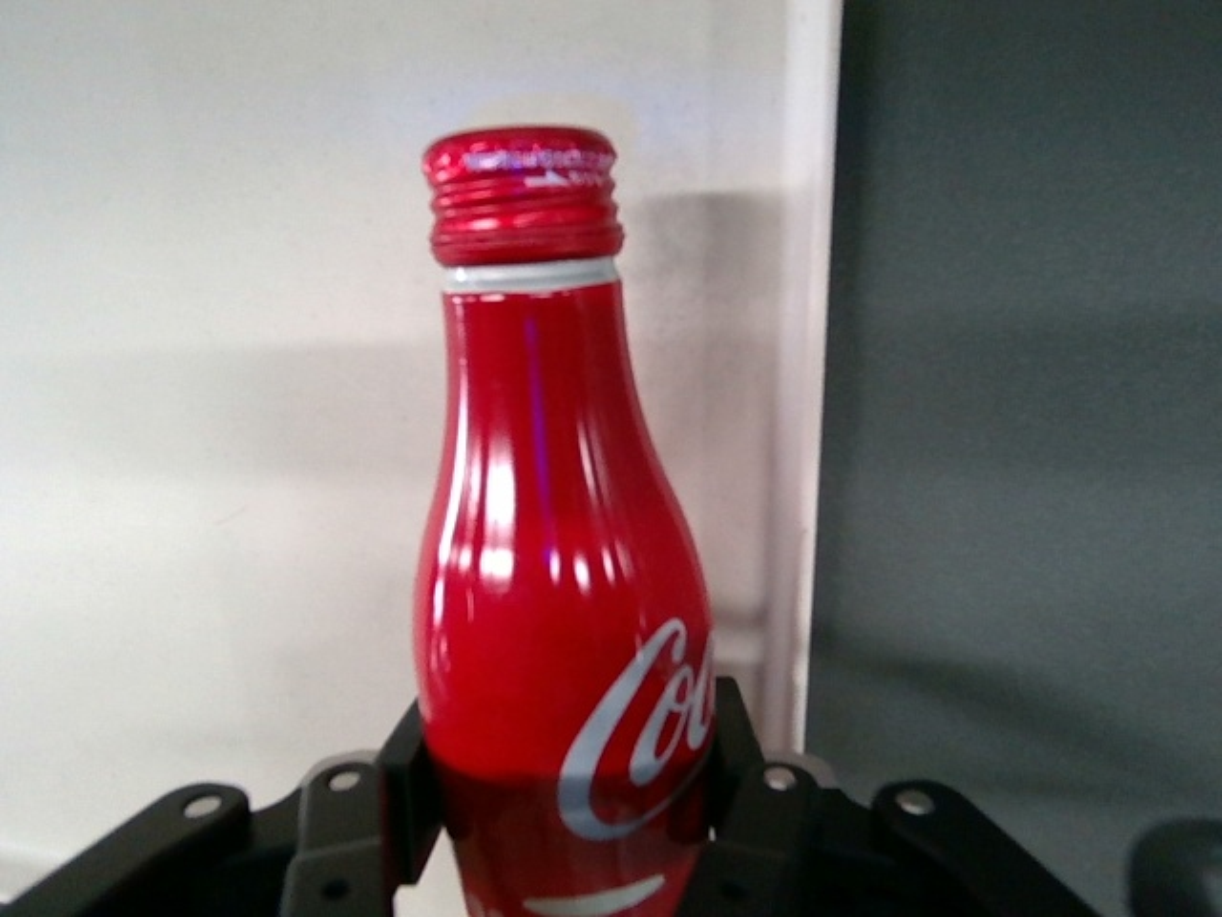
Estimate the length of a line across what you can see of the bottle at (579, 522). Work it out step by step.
Actual size ≈ 3.9 cm
Edge pixels: (428, 522), (684, 522)
Size in the image = 684 - 428 = 256 px
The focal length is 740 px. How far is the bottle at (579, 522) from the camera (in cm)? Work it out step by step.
Distance from the camera = focal length × actual size / size in the image = 740 × 3.9 / 256 = 11.3 cm
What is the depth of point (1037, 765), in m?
0.161
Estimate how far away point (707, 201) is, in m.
0.151
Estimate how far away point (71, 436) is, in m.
0.196
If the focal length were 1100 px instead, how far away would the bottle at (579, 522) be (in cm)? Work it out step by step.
Distance from the camera = focal length × actual size / size in the image = 1100 × 3.9 / 256 = 16.8 cm
